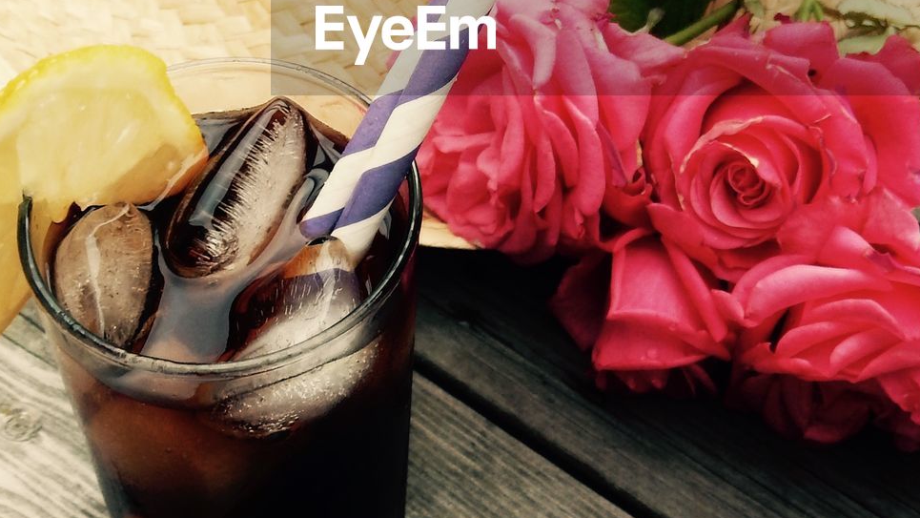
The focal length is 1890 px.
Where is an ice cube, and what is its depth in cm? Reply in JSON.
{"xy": [289, 327], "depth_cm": 34.0}
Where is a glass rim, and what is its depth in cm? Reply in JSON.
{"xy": [252, 362], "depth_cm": 32.0}
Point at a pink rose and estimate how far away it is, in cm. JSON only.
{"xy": [543, 115], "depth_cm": 40.9}
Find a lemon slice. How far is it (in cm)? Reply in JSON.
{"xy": [49, 162], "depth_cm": 34.9}
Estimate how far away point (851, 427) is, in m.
0.426
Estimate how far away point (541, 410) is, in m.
0.441
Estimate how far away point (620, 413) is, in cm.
44.1
